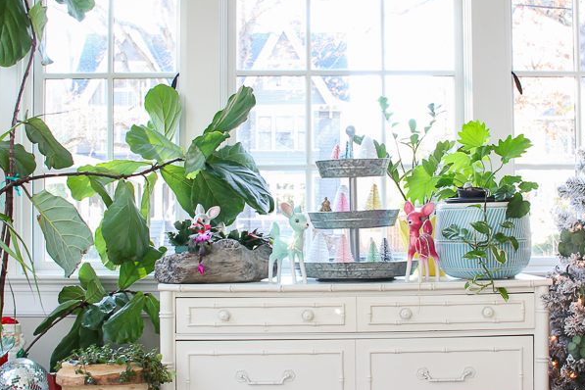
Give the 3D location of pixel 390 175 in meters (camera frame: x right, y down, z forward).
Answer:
(0.35, -0.07, 2.47)

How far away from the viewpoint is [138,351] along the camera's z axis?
2121 millimetres

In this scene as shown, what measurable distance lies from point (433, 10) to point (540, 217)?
929 mm

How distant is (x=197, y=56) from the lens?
2713 mm

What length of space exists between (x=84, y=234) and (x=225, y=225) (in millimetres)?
464

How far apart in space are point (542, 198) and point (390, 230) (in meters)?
0.79

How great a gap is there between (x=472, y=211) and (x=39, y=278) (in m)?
1.62

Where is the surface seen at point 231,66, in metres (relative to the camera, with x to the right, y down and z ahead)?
(-0.23, -0.50, 2.78)

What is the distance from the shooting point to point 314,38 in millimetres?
2794

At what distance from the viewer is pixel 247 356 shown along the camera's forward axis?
2.15m

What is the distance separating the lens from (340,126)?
278cm

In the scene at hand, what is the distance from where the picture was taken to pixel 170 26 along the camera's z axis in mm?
2804

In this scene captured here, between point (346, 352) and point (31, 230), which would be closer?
point (346, 352)

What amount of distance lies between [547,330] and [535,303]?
9 centimetres

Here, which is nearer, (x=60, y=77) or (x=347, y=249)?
(x=347, y=249)

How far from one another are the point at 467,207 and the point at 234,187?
2.47 feet

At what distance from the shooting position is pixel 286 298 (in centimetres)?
215

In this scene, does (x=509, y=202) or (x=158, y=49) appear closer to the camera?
(x=509, y=202)

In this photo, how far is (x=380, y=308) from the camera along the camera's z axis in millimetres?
2141

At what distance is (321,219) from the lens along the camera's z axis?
2.31 meters

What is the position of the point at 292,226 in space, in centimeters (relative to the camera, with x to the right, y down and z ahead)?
(0, 11, 231)
